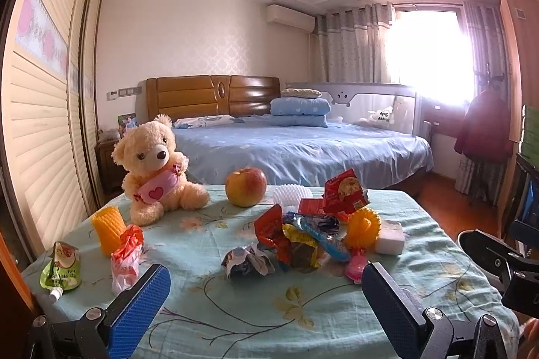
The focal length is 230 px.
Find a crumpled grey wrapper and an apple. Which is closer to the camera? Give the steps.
Crumpled grey wrapper: pixel (247, 262), depth ~ 29.4 cm
Apple: pixel (246, 187), depth ~ 49.0 cm
Compare the depths: 29.4 < 49.0
Answer: crumpled grey wrapper
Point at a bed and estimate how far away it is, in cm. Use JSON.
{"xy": [298, 147], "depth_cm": 82.1}
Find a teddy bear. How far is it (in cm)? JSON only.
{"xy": [155, 170], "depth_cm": 42.2}
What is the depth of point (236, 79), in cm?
259.5
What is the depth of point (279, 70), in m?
2.95
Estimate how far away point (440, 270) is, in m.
0.28
